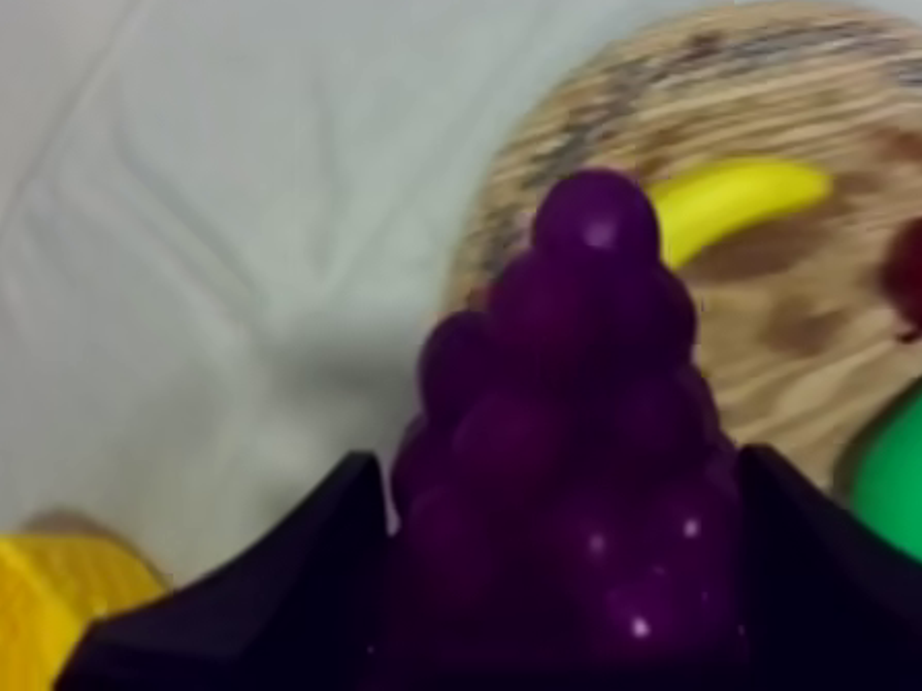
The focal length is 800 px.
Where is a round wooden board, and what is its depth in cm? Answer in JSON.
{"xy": [799, 77], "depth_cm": 33.6}
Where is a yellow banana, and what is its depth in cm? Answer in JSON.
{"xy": [735, 190], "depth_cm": 31.6}
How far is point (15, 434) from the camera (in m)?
0.42
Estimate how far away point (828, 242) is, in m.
0.34
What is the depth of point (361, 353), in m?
0.38
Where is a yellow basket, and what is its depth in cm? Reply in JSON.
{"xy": [5, 609], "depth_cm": 38.3}
